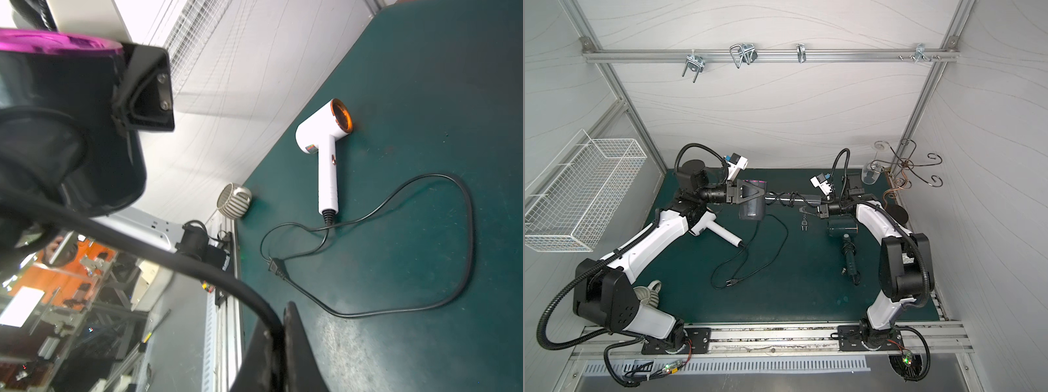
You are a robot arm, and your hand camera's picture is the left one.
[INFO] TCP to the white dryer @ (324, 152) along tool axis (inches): 14.8
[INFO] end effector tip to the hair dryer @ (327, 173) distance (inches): 14.2
